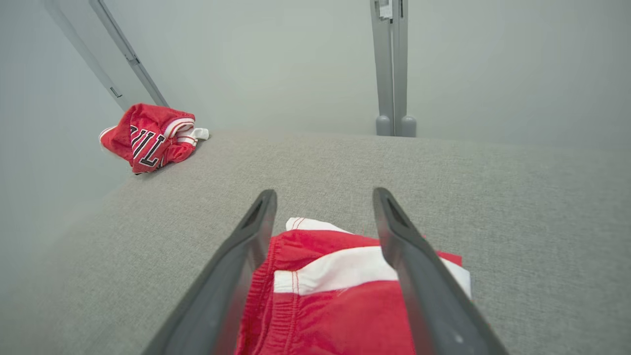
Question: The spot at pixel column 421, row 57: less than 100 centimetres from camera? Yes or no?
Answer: yes

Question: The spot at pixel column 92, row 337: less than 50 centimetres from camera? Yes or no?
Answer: yes

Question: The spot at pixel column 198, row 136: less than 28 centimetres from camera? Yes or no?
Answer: no

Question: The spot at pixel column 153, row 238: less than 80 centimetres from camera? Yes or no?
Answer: yes

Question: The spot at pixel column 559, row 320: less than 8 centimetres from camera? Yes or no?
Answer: no

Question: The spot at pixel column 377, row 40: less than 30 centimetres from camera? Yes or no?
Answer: no

